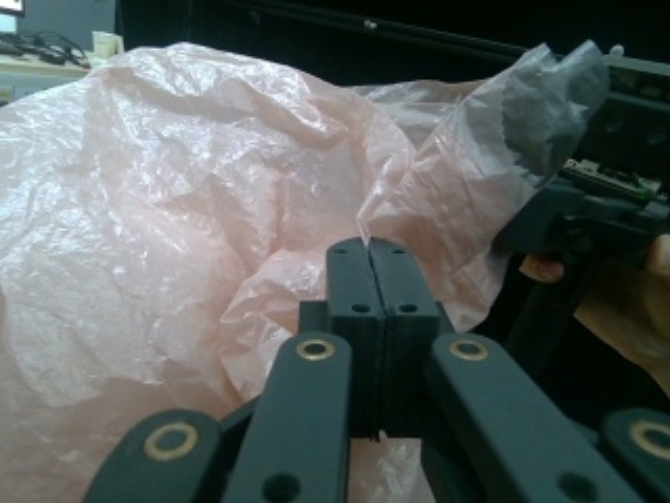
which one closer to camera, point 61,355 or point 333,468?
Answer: point 333,468
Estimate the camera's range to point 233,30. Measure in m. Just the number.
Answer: 1.381
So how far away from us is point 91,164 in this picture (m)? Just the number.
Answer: 0.165
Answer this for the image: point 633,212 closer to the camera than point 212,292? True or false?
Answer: False
